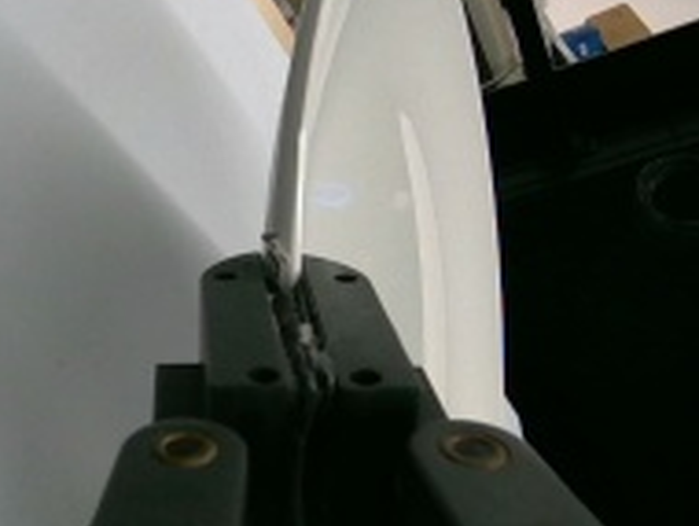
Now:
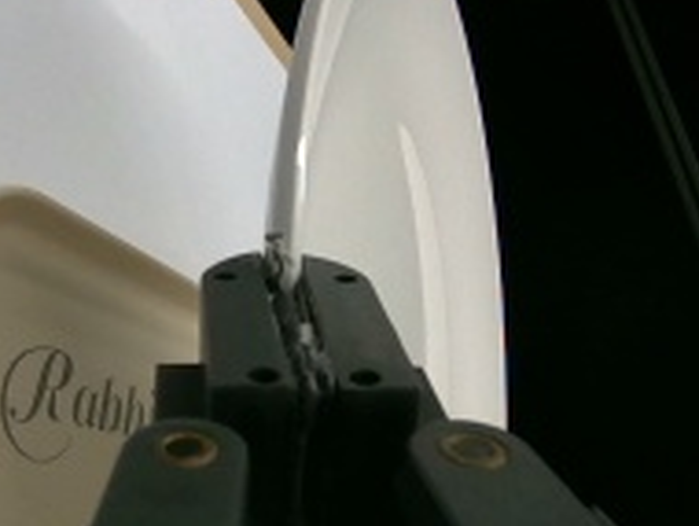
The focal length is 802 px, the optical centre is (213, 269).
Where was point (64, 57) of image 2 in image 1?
hidden
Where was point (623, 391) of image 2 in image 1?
out of view
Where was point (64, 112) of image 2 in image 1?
hidden
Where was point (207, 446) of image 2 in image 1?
on the gripper
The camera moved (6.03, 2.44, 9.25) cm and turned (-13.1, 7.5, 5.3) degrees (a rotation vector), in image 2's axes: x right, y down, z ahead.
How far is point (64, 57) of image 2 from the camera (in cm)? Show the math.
Same point in image 1: hidden, so can't triangulate
Estimated depth ~ 27.8 cm
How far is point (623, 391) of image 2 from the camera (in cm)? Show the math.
Same point in image 1: out of view, so can't triangulate
Estimated depth ~ 124.1 cm
